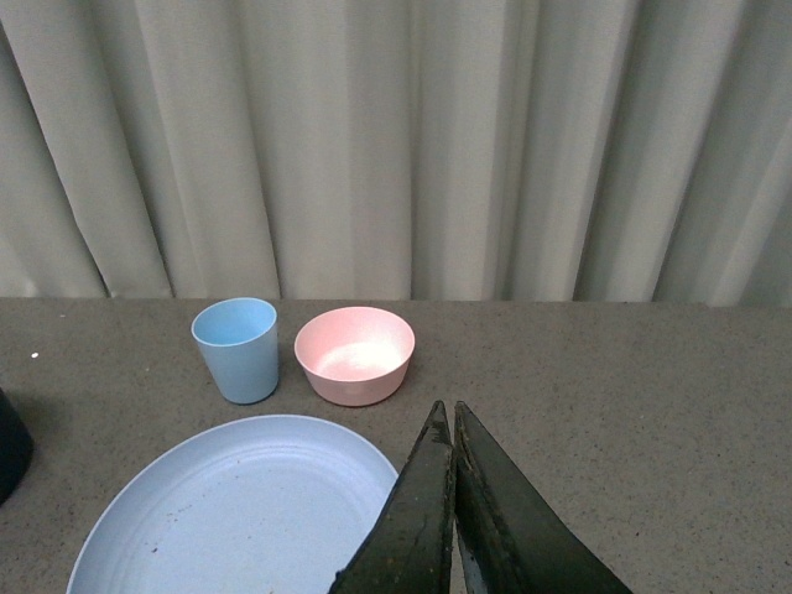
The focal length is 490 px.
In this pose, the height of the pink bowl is 47 mm.
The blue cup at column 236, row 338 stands 84 mm high.
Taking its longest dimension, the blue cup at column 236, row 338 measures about 102 mm.
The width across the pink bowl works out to 113 mm.
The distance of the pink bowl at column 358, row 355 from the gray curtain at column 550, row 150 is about 320 mm.
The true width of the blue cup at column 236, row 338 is 66 mm.
